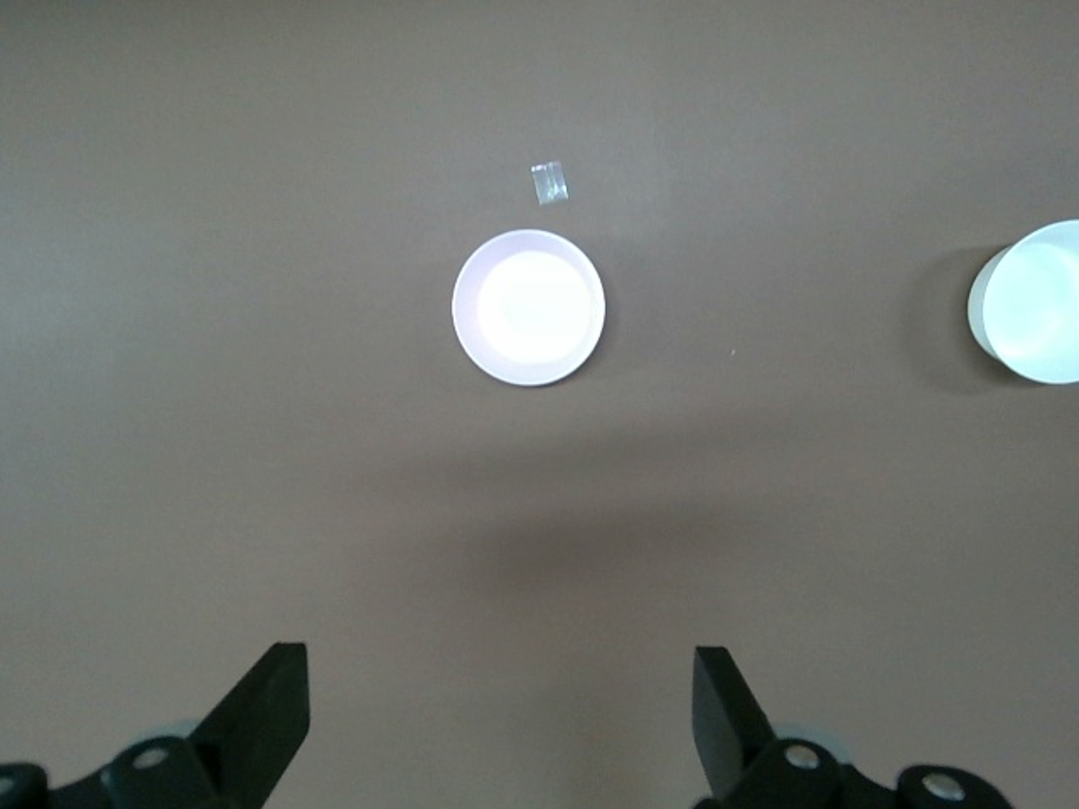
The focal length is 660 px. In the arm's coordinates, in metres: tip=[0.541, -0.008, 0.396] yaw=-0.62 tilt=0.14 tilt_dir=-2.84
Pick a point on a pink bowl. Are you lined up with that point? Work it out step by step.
Pink bowl: at (526, 310)
Going straight down, the gripper lands at: (571, 391)
Error right in the image ≈ -0.037 m
Error up in the image ≈ 0.068 m
Image right, in the arm's axes = (cos(yaw), sin(yaw)) = (cos(-0.62), sin(-0.62)) = (0.814, -0.581)
Image up, in the arm's axes = (-sin(yaw), cos(yaw)) = (0.581, 0.814)
Move = error right * image right + error up * image up = -0.037 * (0.814, -0.581) + 0.068 * (0.581, 0.814) = (0.009, 0.077) m
Target = tip + move = (0.541, -0.008) + (0.009, 0.077) = (0.550, 0.069) m
Distance to move = sqrt(0.009^2 + 0.077^2) = 0.078 m
Lined up (within 0.02 m)? 0.078 >= 0.02, so no
